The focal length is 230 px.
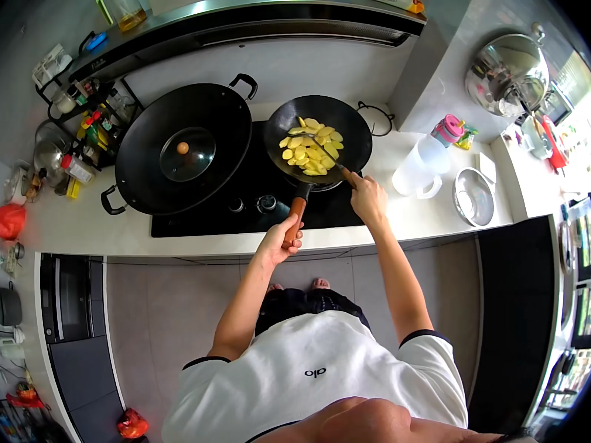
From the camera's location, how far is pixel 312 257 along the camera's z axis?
4.663 ft

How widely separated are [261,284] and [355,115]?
1.816 ft

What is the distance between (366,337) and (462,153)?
97.5 centimetres

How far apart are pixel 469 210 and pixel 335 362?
83.4 cm

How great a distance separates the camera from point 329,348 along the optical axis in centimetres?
27.7

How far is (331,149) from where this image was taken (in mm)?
696

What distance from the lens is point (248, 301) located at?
42.8cm

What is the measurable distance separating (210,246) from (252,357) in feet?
1.676

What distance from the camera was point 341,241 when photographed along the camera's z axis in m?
0.699

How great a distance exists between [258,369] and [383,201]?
1.277 ft

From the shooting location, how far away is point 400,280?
38.4 centimetres

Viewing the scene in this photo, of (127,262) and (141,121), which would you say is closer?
(141,121)

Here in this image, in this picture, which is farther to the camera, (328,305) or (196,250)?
(196,250)

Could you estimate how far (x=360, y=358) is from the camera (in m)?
0.252

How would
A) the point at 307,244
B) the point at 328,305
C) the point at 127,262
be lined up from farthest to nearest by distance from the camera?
the point at 127,262 > the point at 307,244 > the point at 328,305

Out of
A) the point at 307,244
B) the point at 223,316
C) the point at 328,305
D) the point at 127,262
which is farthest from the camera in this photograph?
the point at 127,262

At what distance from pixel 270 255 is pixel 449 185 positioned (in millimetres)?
798

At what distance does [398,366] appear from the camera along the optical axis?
0.226 meters

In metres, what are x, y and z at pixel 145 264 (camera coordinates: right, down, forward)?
(-1.031, 0.303, 1.308)

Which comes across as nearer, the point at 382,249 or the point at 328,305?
the point at 382,249

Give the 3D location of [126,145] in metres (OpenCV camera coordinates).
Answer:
(-0.552, -0.255, 0.565)

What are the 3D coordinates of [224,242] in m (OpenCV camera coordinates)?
(-0.232, 0.070, 0.714)

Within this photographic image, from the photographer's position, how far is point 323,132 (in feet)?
2.300
